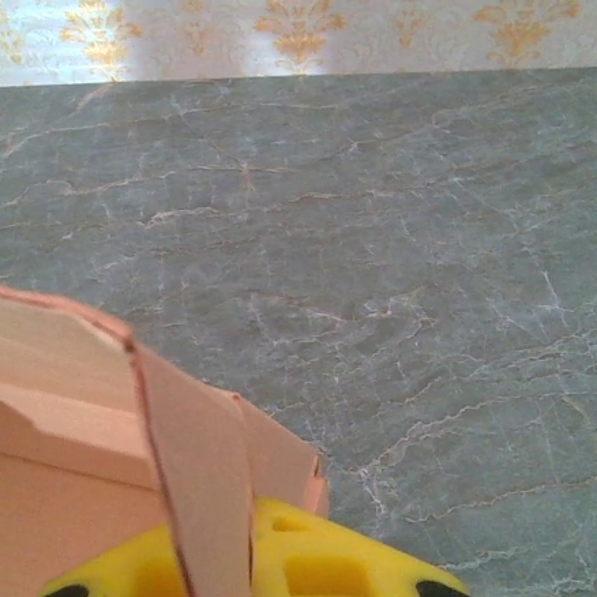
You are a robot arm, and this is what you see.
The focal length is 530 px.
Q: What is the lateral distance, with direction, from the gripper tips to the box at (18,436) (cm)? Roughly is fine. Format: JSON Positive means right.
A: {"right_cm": -9}
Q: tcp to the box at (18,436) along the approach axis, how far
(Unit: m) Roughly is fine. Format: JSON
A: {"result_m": 0.10}
